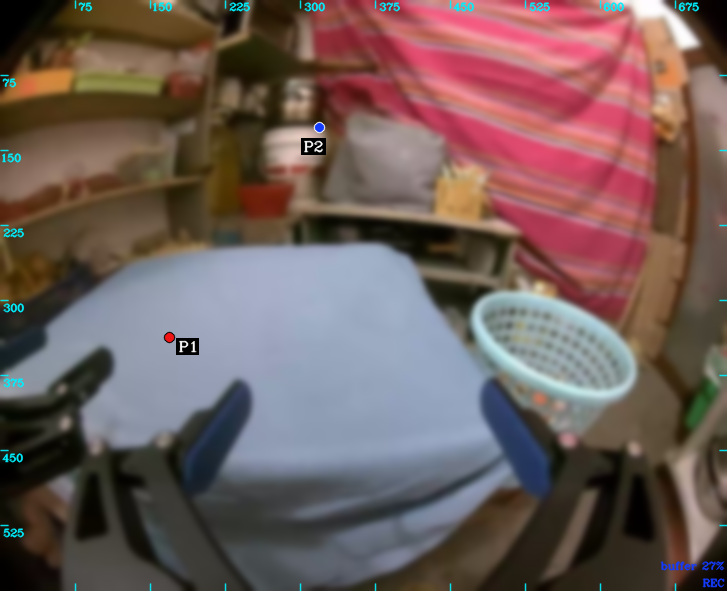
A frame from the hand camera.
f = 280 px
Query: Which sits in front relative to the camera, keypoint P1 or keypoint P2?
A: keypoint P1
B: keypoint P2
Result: A: keypoint P1
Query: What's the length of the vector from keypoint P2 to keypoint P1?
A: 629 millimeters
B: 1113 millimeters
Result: B: 1113 millimeters
